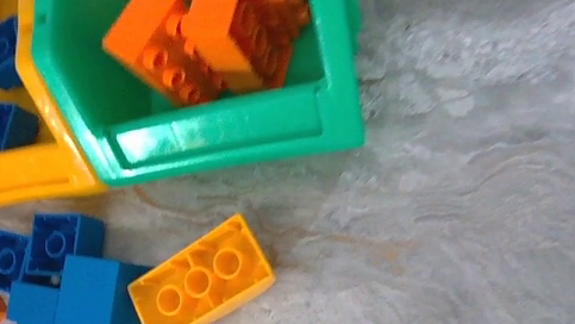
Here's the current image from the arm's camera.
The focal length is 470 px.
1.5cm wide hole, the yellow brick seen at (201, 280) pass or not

No

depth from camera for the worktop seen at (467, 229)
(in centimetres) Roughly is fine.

Close to 19cm.

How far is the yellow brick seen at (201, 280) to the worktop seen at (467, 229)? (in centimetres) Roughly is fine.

Roughly 11cm in a straight line.

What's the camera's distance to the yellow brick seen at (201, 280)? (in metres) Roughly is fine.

The yellow brick seen at (201, 280) sits about 0.21m away.

